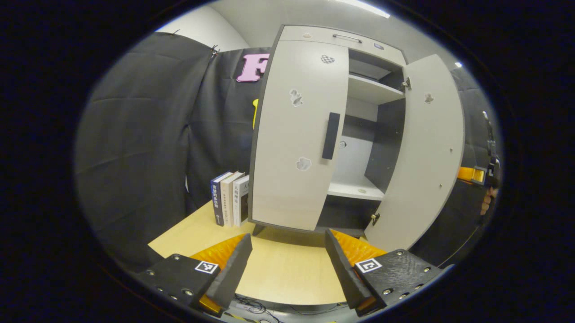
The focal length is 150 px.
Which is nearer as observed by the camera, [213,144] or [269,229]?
[269,229]

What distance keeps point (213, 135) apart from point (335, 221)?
1.074m

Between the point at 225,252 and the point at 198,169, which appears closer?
the point at 225,252

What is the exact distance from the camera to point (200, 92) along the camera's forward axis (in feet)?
2.996

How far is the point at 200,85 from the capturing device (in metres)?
0.897

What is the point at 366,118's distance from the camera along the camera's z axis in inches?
26.82

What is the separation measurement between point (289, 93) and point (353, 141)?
1.608 feet

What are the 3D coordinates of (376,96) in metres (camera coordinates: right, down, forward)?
(0.420, -0.361, 0.505)

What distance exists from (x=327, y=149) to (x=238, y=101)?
0.861 m

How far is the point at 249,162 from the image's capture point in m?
1.041

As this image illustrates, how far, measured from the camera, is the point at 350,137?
0.725 metres

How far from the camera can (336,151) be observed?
450 millimetres

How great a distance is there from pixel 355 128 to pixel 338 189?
405 mm

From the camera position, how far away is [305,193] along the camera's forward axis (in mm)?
523

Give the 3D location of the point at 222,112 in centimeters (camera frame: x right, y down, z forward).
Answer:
(-50.0, -45.4, 96.6)

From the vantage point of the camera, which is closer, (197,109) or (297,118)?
(297,118)

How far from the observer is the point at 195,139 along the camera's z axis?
1010 mm
